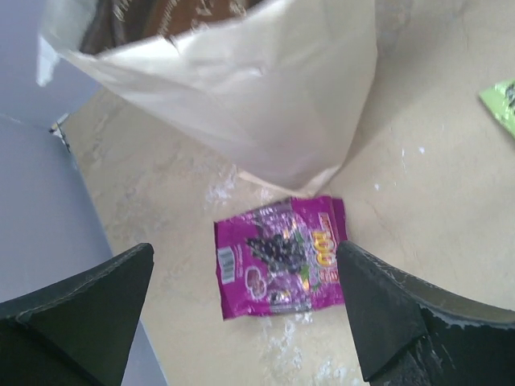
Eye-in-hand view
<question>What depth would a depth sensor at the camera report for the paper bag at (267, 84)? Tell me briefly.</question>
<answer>8 inches.</answer>
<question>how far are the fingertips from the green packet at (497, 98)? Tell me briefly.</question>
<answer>Around 16 inches, I'd say.</answer>
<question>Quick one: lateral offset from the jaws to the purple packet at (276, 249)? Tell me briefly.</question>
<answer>For the purple packet at (276, 249): 1 inch to the right.</answer>
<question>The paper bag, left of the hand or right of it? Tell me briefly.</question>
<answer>Right, that's it.</answer>
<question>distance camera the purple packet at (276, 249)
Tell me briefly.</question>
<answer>About 15 inches from the camera.</answer>
